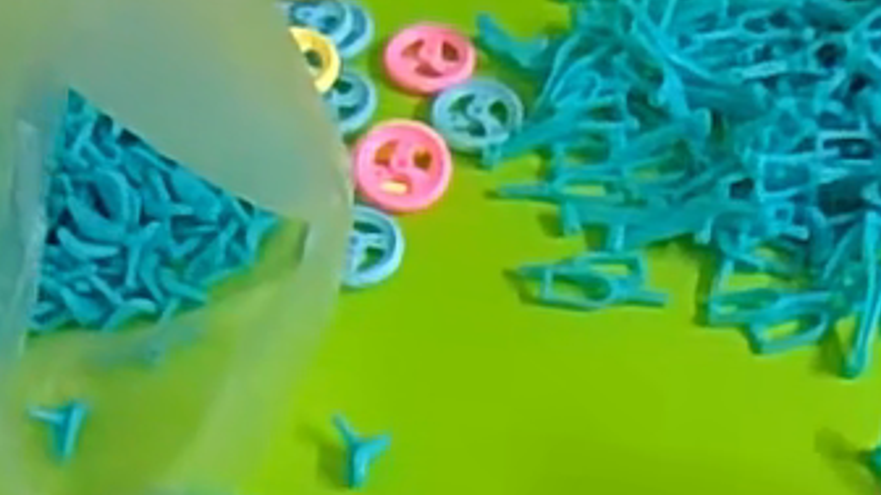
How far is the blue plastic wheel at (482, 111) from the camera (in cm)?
47.7
